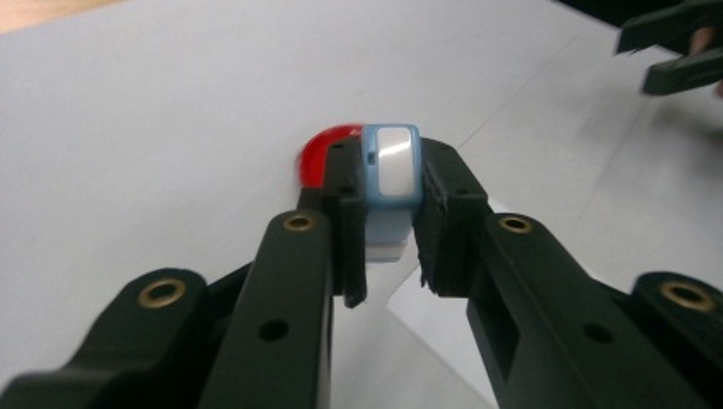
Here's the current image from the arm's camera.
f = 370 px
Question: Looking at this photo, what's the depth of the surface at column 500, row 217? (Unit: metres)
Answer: About 0.082 m.

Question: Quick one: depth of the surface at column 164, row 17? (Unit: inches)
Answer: It's roughly 11.9 in from the lens.

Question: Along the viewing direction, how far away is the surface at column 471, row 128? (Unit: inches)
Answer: 11.1 in from the camera.

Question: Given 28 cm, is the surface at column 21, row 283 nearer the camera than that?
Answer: Yes.

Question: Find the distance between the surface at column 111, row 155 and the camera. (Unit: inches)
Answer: Close to 8.4 in.

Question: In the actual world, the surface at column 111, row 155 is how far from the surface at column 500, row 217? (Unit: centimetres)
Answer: That's roughly 22.3 cm.

